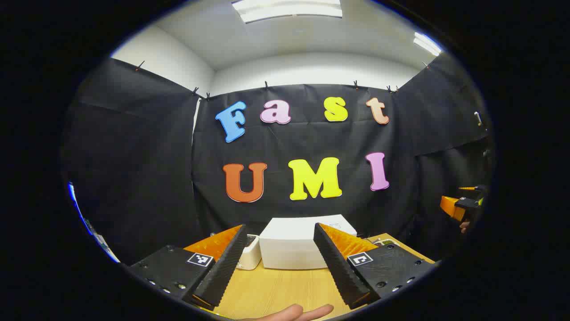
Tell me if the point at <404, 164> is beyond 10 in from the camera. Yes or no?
Yes
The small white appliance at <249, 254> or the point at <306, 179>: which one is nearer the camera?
The small white appliance at <249, 254>
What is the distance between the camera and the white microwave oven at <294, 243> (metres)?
0.462 m
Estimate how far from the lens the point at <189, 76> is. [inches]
43.1 in
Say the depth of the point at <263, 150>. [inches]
36.9 in
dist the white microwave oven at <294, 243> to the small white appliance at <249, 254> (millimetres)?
199 mm
